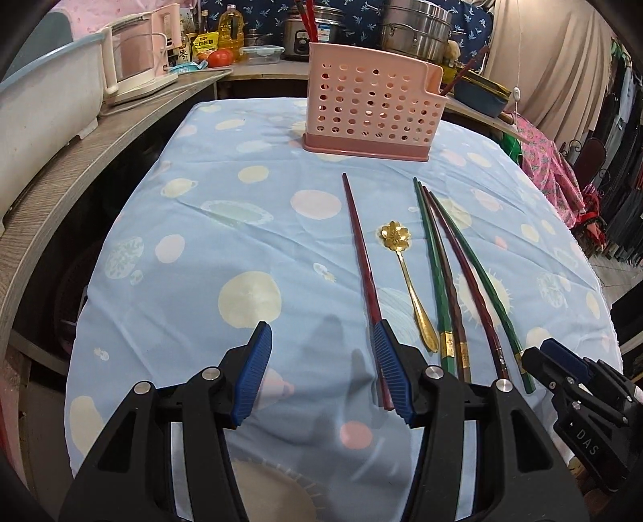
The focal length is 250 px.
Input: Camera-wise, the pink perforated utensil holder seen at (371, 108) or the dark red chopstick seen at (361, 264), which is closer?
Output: The dark red chopstick.
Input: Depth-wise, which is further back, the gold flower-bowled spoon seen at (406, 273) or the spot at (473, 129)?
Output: The spot at (473, 129).
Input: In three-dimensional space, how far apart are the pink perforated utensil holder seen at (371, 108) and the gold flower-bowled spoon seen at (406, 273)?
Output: 20.6 cm.
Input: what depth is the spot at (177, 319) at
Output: 15.0 cm.
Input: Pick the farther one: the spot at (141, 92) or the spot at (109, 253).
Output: The spot at (141, 92).
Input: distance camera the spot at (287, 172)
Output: 26.5 cm.
